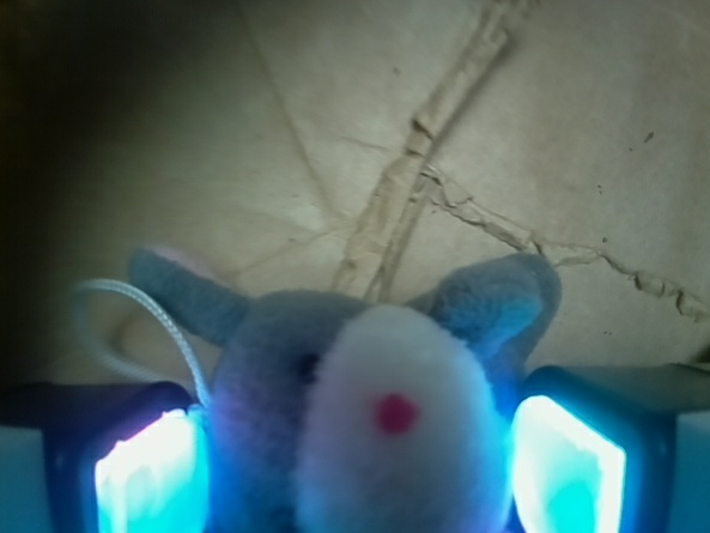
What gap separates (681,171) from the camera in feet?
0.270

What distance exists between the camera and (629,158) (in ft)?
0.270

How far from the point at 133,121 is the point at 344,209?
50mm

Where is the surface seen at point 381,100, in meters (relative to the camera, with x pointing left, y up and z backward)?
(-0.005, 0.034, -0.081)

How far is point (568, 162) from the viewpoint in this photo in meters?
0.083

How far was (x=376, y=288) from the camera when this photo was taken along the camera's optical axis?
82mm

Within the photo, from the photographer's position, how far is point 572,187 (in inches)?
3.25

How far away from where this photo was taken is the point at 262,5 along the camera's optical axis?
0.266ft

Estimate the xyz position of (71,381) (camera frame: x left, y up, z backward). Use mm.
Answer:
(64, -26, -83)

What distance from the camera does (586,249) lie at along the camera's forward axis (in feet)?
0.272

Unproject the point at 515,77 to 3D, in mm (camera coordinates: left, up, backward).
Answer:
(-34, 40, -82)

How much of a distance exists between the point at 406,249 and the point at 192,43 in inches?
2.51

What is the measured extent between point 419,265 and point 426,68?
4.0cm

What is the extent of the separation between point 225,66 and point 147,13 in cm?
2.3

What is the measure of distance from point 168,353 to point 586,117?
102 millimetres

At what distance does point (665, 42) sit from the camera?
0.266 ft

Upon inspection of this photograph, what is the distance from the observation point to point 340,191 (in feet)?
0.268

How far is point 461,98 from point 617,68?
3.5cm
